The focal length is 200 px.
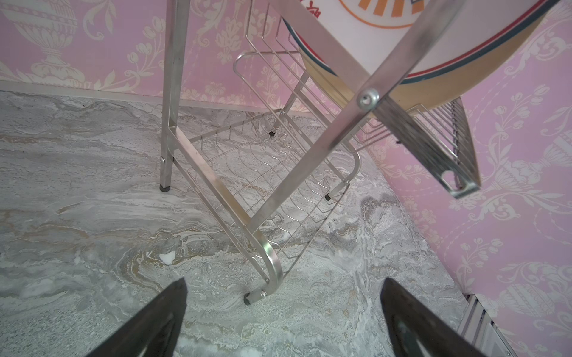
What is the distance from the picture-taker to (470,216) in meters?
0.626

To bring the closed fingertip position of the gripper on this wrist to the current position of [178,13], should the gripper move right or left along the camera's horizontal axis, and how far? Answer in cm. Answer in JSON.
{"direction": "left", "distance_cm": 8.6}

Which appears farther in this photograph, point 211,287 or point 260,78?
point 260,78

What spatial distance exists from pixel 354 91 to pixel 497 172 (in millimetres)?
739

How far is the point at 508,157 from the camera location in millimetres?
551

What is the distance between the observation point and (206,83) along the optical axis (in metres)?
0.497

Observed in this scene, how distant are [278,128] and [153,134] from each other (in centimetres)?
32.2

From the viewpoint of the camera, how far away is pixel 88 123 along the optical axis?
350 millimetres

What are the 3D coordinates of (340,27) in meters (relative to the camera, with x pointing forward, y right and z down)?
(0.177, 0.050, -0.122)

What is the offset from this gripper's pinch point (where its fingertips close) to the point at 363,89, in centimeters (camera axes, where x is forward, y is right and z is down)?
(0.7, 4.1, -9.1)

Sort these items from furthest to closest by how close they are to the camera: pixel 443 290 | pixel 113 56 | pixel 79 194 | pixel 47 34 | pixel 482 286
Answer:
pixel 482 286
pixel 443 290
pixel 113 56
pixel 47 34
pixel 79 194

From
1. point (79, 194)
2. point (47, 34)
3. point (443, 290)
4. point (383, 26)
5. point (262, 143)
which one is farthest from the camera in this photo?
point (443, 290)

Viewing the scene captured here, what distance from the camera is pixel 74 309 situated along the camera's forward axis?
232mm

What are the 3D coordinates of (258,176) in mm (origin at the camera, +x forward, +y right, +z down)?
(473, -59, 2)

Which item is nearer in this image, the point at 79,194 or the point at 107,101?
the point at 79,194

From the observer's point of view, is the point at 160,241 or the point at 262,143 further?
the point at 262,143

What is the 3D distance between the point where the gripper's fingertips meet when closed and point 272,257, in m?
0.133

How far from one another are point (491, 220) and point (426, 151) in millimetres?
740

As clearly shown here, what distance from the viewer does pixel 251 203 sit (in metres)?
0.425

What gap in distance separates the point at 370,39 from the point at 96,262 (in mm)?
397

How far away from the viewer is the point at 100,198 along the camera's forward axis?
0.301 m

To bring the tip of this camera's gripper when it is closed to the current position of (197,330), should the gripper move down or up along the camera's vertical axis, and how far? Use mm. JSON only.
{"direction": "down", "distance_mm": 150}

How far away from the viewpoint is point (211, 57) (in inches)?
17.83

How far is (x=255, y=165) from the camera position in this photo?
487mm

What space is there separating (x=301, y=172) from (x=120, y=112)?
42.6 cm

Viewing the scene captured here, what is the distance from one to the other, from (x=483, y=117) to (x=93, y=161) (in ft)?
3.070

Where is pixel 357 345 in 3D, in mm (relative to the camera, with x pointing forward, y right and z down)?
(371, 137, 296)
